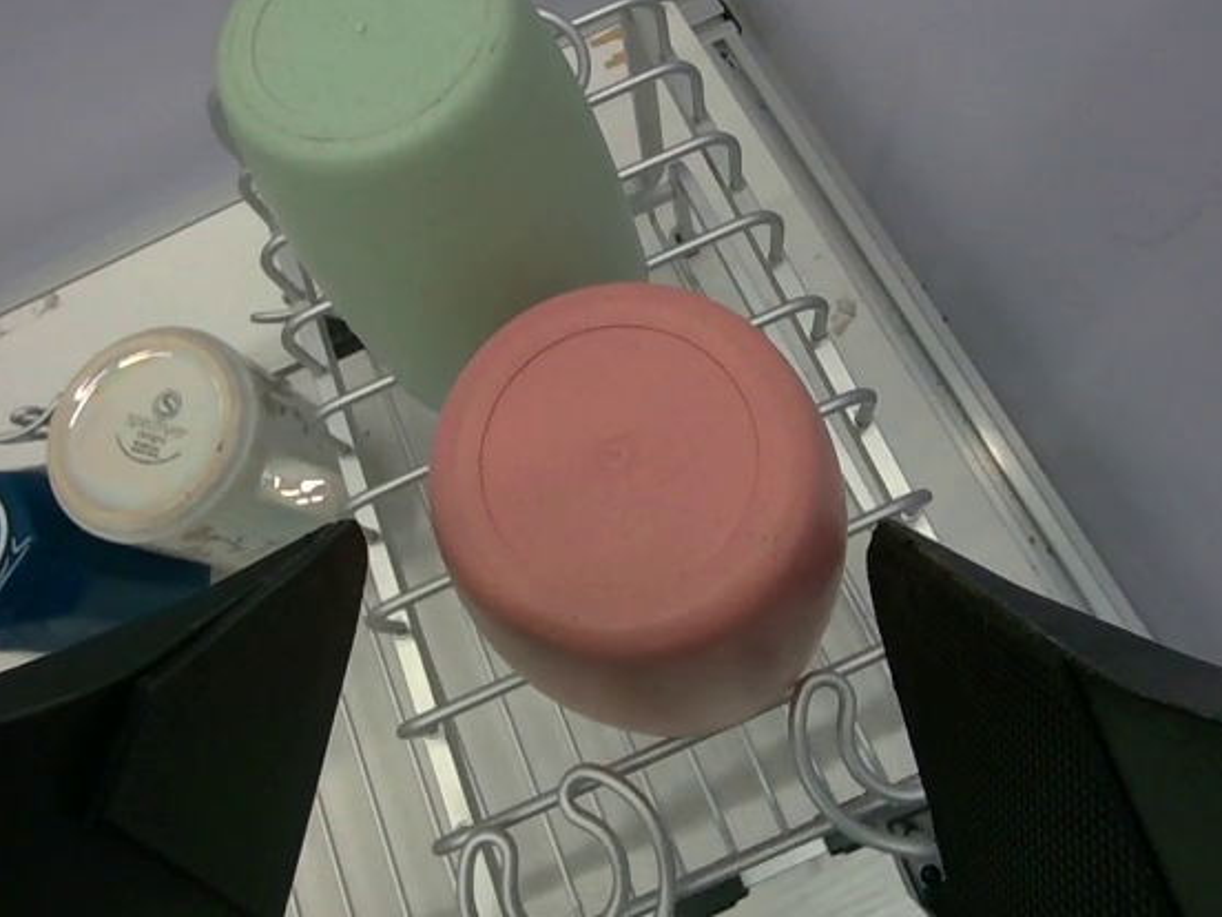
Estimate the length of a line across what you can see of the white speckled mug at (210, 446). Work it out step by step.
Physical span ≈ 7.9 cm
Edges: (145, 548), (260, 369)
Apparent span = sqrt((260 - 145)^2 + (548 - 369)^2) = 213 px
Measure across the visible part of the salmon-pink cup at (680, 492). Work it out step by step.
Physical span ≈ 5.6 cm
Edges: (463, 602), (825, 420)
Apparent span = sqrt((825 - 463)^2 + (602 - 420)^2) = 405 px
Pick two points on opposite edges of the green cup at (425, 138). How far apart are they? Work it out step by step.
Physical span ≈ 5.9 cm
Edges: (283, 230), (562, 50)
Apparent span = sqrt((562 - 283)^2 + (230 - 50)^2) = 332 px
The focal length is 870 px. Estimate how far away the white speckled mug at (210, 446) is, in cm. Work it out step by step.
Distance from the camera = focal length * physical span / apparent span = 870 * 7.9 / 213 = 32.3 cm
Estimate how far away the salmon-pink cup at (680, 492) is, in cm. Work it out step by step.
Distance from the camera = focal length * physical span / apparent span = 870 * 5.6 / 405 = 12.0 cm
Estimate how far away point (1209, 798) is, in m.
0.061
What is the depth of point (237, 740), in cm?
9.4
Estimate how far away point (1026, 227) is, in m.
0.399
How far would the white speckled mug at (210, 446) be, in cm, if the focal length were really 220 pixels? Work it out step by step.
Distance from the camera = focal length * physical span / apparent span = 220 * 7.9 / 213 = 8.2 cm
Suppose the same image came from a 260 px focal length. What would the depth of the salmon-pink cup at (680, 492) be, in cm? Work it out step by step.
Distance from the camera = focal length * physical span / apparent span = 260 * 5.6 / 405 = 3.6 cm
